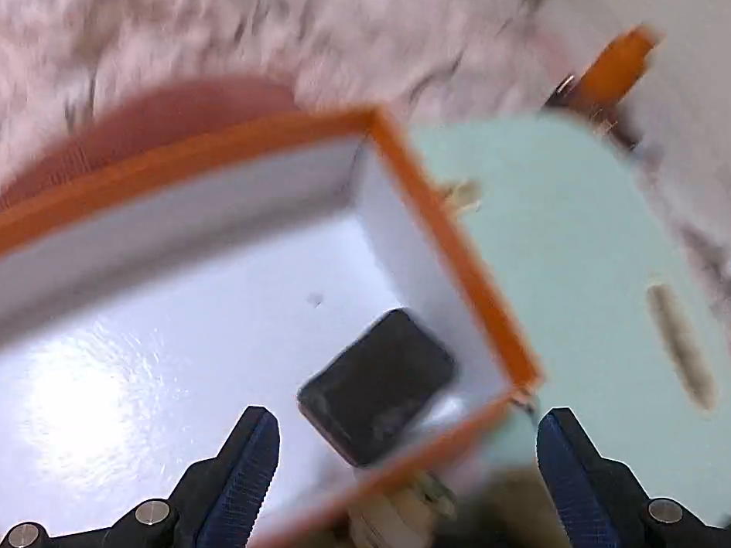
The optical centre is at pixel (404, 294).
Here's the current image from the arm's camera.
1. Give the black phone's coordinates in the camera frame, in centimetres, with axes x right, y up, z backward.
(-1.6, -3.9, -16.9)
